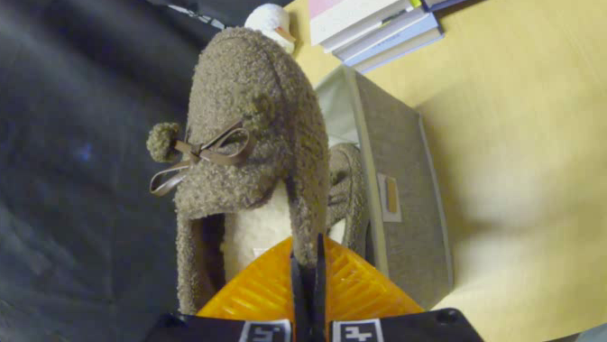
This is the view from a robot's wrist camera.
From the lens, pixel <499, 16> is about 27.6 cm away.
Pixel <471, 35> has a depth from the camera of 31.0 cm.
The Euclidean distance from pixel <499, 16> to the grey fabric storage box located at <403, 190> measures 30.5 cm.
